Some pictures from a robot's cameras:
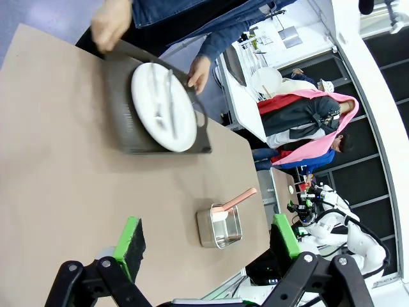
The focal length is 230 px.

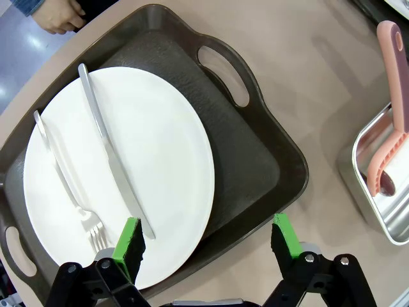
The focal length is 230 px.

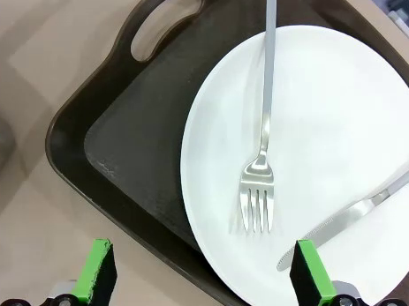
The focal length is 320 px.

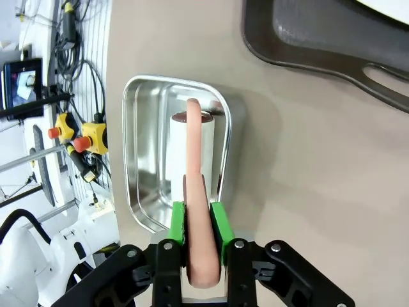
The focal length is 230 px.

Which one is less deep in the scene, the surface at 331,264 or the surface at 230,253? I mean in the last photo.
Pretty sure it's the surface at 230,253.
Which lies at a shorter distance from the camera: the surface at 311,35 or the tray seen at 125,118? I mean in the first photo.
Should be the tray seen at 125,118.
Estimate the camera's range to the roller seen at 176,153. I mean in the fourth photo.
Somewhere near 0.7 feet.
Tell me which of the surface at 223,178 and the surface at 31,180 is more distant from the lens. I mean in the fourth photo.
It's the surface at 31,180.
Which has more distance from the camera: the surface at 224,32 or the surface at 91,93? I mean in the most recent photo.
My answer is the surface at 91,93.
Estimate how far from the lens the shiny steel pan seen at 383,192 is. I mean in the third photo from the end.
I'd say 0.6 feet.
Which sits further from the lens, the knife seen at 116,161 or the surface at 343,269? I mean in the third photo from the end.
The knife seen at 116,161, by depth.
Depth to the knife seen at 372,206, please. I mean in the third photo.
0.8 feet or so.
